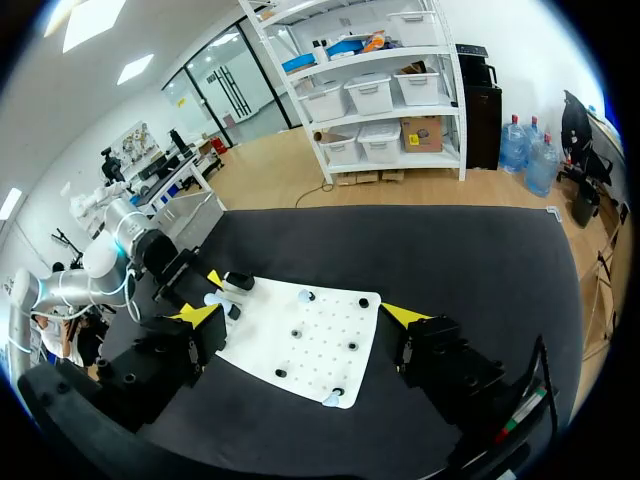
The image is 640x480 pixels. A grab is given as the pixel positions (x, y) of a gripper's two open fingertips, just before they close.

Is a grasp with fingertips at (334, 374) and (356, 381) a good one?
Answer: No

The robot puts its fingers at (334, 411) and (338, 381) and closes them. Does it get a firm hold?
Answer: Yes

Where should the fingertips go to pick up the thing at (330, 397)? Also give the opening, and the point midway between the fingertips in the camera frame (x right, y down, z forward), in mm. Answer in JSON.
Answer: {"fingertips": [[323, 390], [350, 403]], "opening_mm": 38, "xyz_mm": [33, 188, 188]}

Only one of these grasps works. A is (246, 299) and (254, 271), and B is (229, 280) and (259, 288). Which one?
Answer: A

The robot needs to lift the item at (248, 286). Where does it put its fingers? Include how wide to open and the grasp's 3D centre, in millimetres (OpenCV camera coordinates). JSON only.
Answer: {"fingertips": [[242, 298], [245, 270]], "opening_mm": 60, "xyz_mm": [-114, 91, 359]}

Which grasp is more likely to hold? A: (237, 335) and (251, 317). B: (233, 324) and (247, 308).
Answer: B

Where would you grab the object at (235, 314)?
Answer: [[234, 325], [245, 308]]

